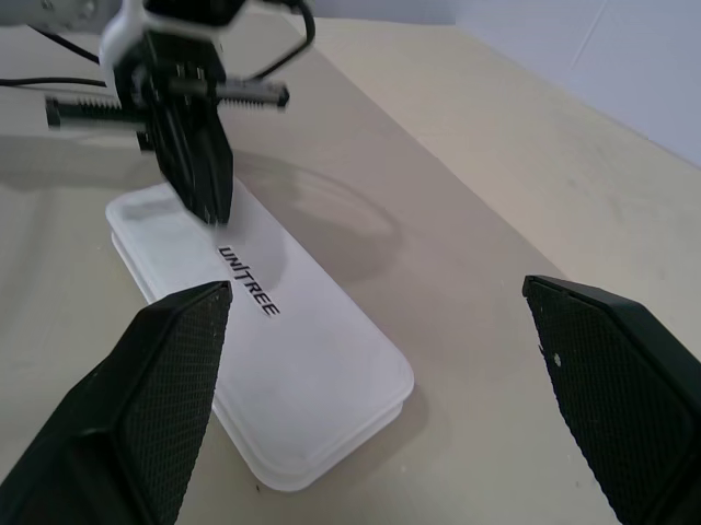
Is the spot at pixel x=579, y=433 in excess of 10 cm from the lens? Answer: no
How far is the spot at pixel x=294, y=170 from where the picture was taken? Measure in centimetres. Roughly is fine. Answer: 35 cm or so.
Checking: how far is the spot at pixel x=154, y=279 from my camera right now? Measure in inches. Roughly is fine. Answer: Its depth is about 9 in.
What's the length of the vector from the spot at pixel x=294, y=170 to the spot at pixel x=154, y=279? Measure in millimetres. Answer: Best guess: 154 mm.
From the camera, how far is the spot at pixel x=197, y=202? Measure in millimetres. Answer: Maybe 218 mm.
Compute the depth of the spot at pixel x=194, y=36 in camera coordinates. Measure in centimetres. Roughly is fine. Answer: Estimated at 21 cm.
